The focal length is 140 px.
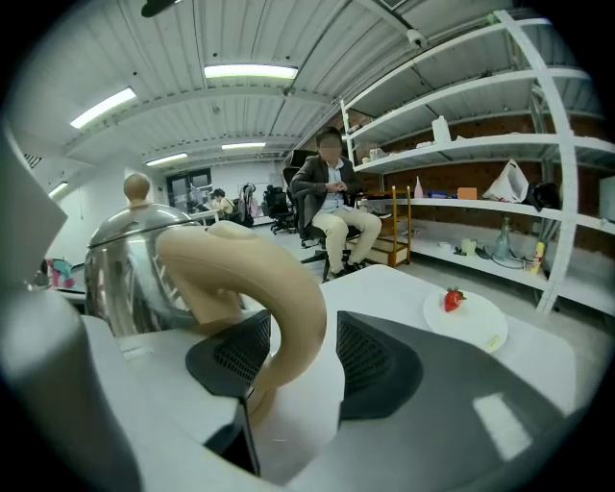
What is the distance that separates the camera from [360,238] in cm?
105.6

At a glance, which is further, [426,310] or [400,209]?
[400,209]

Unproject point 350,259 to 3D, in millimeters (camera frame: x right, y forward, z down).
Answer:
(374, 1157, 151)

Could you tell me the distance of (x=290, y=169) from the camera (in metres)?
1.323

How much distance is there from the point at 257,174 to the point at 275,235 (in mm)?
2719

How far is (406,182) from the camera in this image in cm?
159.2

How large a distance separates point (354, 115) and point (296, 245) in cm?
252.2

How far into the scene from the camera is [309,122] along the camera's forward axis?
10.898 feet

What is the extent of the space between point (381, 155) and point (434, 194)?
0.692 meters

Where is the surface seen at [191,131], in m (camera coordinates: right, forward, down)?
(-2.759, 2.480, -2.702)

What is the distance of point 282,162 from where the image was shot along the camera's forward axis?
4830 millimetres

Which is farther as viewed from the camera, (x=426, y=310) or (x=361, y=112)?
(x=361, y=112)

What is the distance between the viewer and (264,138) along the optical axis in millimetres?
3767

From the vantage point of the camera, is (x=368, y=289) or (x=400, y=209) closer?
(x=368, y=289)

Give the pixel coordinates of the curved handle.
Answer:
(289, 308)

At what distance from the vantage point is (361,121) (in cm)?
191.1

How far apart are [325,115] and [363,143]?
4.285 feet

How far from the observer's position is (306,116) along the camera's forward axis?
300.6 cm
